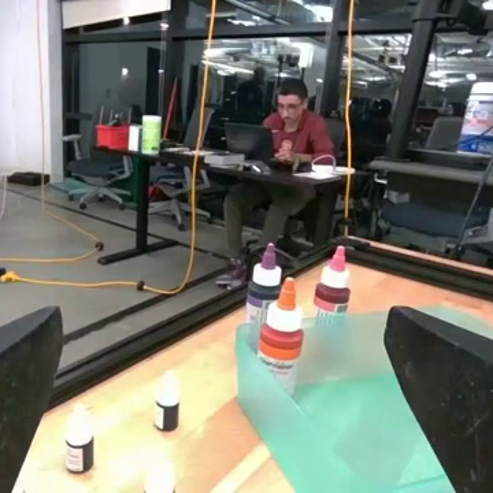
Should you shift left or right to be lined up with the purple-capped bottle at (264, 285)?
Right

How much should the end effector move right or left, up or down, and forward or back to get to the green tray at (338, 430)? In centimeters, please.
11.0 cm to the right, 20.2 cm down, 18.8 cm forward

Is the gripper going to be short of the purple-capped bottle at (264, 285) even after moving 20 cm in the direction it points? Return a boolean.
True

